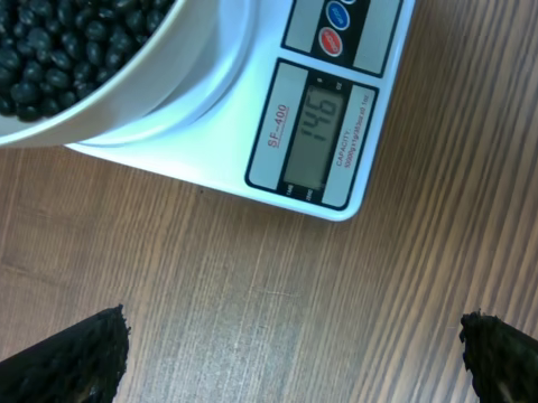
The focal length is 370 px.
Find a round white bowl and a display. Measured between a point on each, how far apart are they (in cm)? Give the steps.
Round white bowl: at (150, 76), depth ≈ 11.6 cm
Display: at (322, 108), depth ≈ 18.8 cm
Offset across the image ≈ 5.9 cm
Depth offset = 18.8 - 11.6 = 7.2 cm
Total distance = √(offset across the image² + depth offset²) = √(5.9² + 7.2²) = 9.3 cm
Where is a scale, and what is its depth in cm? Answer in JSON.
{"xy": [262, 132], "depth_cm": 18.6}
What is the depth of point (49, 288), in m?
0.210
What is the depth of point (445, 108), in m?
0.204
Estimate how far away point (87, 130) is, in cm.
11.8
